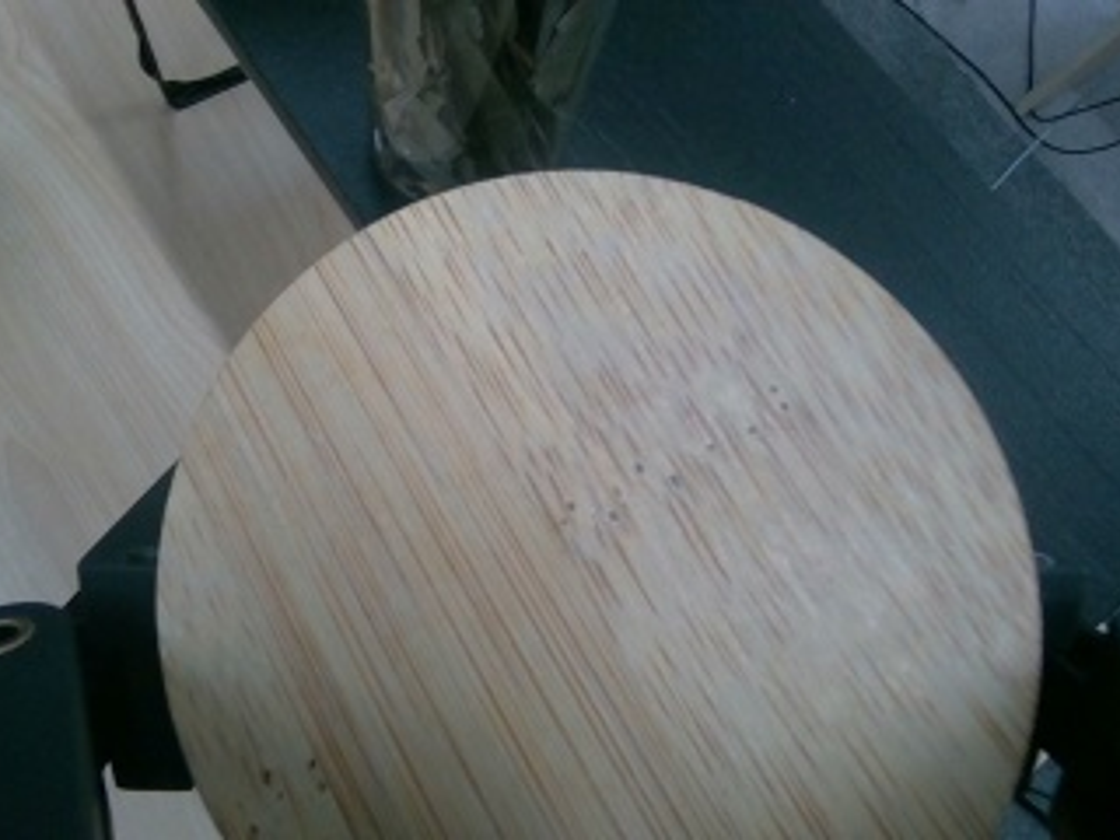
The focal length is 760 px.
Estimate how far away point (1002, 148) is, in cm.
138.5
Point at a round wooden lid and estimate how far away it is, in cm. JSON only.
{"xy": [596, 582], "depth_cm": 6.7}
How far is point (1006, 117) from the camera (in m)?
1.408
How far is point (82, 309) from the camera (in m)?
0.456
